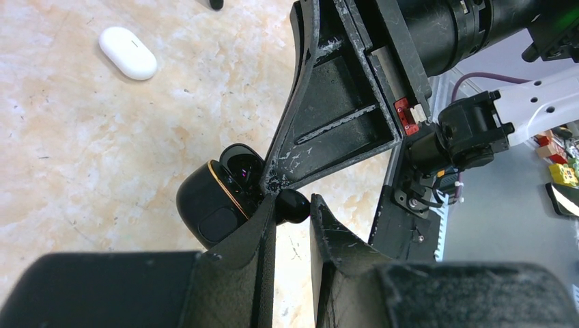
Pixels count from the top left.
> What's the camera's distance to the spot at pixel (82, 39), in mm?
323 millimeters.
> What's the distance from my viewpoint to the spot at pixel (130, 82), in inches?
13.0 inches.
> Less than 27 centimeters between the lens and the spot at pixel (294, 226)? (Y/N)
N.
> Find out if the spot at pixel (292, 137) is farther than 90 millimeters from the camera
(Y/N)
Y.
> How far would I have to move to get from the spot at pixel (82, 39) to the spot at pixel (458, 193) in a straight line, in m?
0.587 meters.
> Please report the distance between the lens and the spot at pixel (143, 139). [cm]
31.7 centimeters.
